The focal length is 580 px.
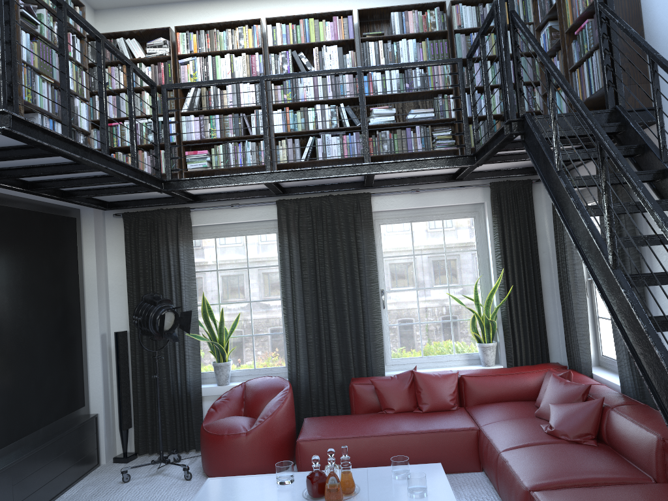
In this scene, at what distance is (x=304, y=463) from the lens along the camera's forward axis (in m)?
4.55

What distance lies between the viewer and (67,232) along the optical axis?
5.31 m

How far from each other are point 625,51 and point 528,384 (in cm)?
291

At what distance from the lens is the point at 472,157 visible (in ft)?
15.8

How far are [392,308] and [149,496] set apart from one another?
273 centimetres

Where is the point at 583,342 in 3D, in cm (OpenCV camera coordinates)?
(215, 100, 498)

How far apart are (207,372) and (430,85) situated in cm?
359

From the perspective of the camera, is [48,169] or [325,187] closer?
[48,169]

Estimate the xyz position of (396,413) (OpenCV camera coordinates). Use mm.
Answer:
(542, 1605, 4973)

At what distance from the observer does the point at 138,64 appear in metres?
5.69

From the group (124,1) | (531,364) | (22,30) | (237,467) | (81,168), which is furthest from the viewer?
(124,1)

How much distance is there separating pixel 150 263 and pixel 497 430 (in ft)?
11.6

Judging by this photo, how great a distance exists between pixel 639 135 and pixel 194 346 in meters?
4.24

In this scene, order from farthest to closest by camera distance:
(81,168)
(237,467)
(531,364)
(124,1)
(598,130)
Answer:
(124,1)
(531,364)
(237,467)
(81,168)
(598,130)

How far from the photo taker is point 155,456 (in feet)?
18.3

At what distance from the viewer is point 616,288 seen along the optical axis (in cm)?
253

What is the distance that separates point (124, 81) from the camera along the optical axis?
18.6ft

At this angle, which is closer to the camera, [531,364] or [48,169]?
[48,169]

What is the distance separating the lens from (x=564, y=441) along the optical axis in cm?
391

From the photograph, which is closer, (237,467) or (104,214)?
(237,467)

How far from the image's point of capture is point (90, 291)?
5.56 meters

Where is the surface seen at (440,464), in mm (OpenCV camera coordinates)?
(749, 1663, 4058)

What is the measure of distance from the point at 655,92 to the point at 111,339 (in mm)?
5115
